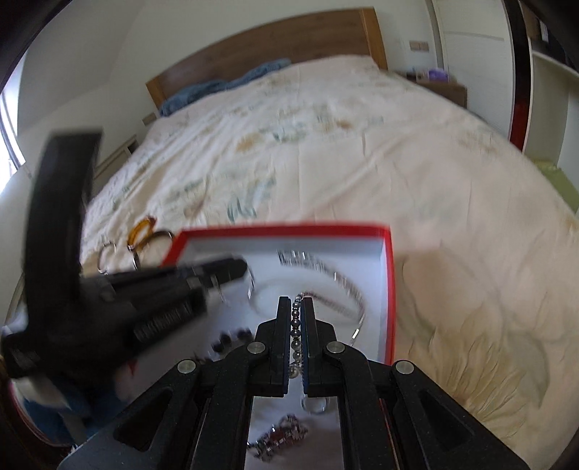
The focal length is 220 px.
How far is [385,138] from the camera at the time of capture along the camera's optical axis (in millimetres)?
283

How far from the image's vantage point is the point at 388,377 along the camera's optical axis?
62 mm

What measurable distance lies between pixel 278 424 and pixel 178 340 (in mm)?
119

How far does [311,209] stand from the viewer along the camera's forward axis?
0.747 ft

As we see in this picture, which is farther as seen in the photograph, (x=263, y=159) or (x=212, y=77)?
(x=212, y=77)

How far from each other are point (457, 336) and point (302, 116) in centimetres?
51.5

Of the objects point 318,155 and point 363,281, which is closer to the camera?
point 363,281

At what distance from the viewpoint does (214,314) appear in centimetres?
18.6

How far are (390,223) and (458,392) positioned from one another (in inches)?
6.06

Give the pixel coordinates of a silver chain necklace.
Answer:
[297, 322]

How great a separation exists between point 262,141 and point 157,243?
11.02 inches

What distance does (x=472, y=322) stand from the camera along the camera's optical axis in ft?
0.38

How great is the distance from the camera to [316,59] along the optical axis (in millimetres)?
1123

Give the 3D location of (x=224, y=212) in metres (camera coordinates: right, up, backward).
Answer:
(-0.089, 0.043, -0.271)

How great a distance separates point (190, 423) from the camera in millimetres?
41

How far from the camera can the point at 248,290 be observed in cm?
19.2

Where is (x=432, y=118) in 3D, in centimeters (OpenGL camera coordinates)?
(26.6, 24.7, -31.6)

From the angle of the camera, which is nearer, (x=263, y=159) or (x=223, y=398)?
(x=223, y=398)
